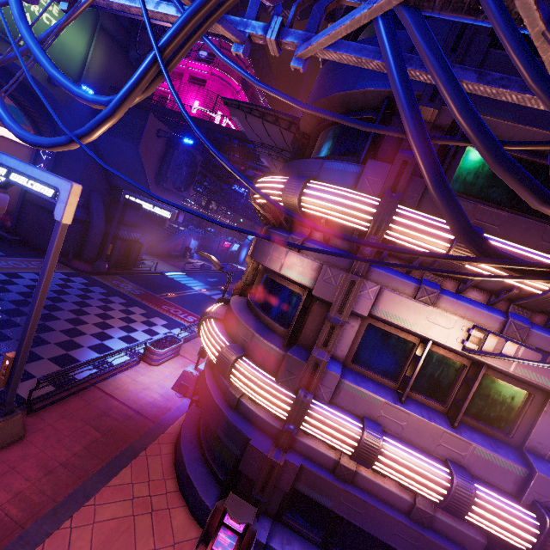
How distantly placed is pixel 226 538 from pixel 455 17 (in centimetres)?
1002

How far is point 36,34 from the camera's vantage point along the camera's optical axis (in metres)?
16.4

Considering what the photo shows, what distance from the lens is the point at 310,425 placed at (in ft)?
20.0

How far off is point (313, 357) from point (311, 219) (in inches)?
131

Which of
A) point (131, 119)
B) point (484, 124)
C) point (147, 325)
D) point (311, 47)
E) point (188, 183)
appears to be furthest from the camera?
point (188, 183)

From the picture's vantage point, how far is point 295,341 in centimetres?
710

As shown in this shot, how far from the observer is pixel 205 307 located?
85.1ft

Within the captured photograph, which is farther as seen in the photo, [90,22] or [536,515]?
[90,22]

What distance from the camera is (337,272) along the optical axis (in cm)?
610

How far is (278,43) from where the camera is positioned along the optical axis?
449 centimetres

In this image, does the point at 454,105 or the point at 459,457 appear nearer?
the point at 454,105

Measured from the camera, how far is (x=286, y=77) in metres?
75.7

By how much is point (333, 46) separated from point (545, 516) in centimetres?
907

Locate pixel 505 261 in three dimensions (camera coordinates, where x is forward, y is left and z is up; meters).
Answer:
(2.85, -2.39, 0.14)

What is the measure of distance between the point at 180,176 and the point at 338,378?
969 inches

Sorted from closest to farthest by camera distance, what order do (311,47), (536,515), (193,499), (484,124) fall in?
(484,124) < (311,47) < (536,515) < (193,499)

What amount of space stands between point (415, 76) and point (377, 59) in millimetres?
613

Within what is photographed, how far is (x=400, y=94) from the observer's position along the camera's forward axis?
3150 mm

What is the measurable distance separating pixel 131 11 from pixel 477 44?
22.4 feet

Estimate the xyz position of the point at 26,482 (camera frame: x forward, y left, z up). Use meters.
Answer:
(6.78, 6.13, -5.11)

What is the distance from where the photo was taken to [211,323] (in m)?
8.54

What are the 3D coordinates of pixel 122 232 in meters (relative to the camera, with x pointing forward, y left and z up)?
(26.12, 14.49, 4.04)

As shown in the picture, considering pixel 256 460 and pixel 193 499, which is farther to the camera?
pixel 193 499
